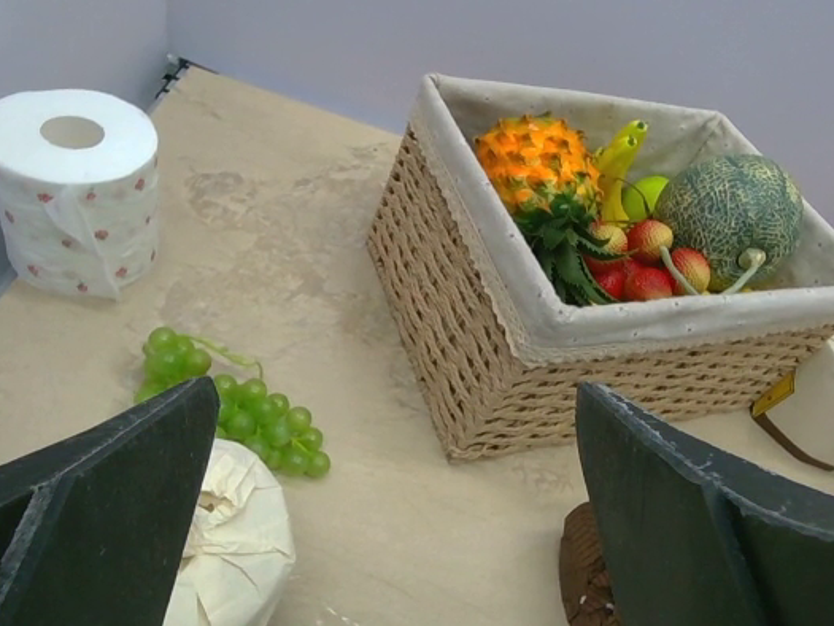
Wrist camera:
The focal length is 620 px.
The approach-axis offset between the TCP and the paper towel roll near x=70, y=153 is 26.7 centimeters.
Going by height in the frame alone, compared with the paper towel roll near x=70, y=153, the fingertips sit lower.
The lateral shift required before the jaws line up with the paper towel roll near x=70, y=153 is 22.9 centimeters left.
